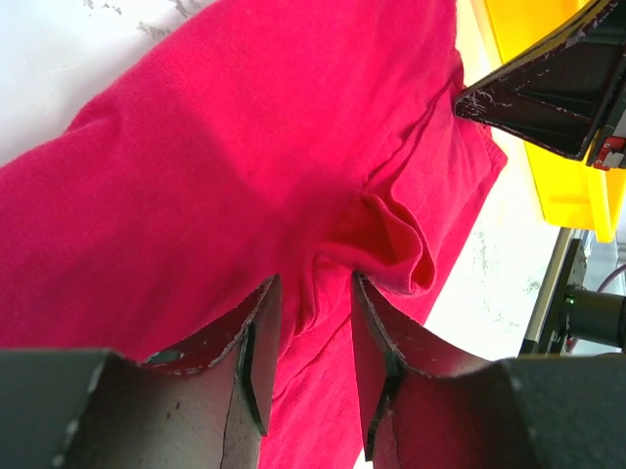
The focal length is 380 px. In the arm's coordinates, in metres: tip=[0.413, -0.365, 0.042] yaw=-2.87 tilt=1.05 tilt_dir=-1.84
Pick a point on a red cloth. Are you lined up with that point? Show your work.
Red cloth: at (286, 139)
Where the gripper would land, going straight down: (288, 279)
Gap right in the image ≈ -0.002 m
Gap up in the image ≈ 0.058 m
Image right, in the arm's axes = (cos(yaw), sin(yaw)) = (cos(-2.87), sin(-2.87)) = (-0.963, -0.268)
Image up, in the arm's axes = (-sin(yaw), cos(yaw)) = (0.268, -0.963)
Move = gap right × image right + gap up × image up = -0.002 × (-0.963, -0.268) + 0.058 × (0.268, -0.963) = (0.017, -0.055) m
Target = tip + move = (0.413, -0.365) + (0.017, -0.055) = (0.430, -0.420) m
Length of the move = √(0.017² + (-0.055)²) = 0.058 m
Lined up (within 0.02 m)? 0.058 ≥ 0.02, so no
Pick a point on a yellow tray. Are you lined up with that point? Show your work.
Yellow tray: at (581, 195)
Where the gripper would land, going straight down: (288, 279)
Gap right in the image ≈ 0.341 m
Gap up in the image ≈ 0.047 m
Image right, in the arm's axes = (cos(yaw), sin(yaw)) = (cos(-2.87), sin(-2.87)) = (-0.963, -0.268)
Image up, in the arm's axes = (-sin(yaw), cos(yaw)) = (0.268, -0.963)
Move = gap right × image right + gap up × image up = 0.341 × (-0.963, -0.268) + 0.047 × (0.268, -0.963) = (-0.316, -0.137) m
Target = tip + move = (0.413, -0.365) + (-0.316, -0.137) = (0.097, -0.502) m
Length of the move = √((-0.316)² + (-0.137)²) = 0.344 m
Lined up (within 0.02 m)? 0.344 ≥ 0.02, so no
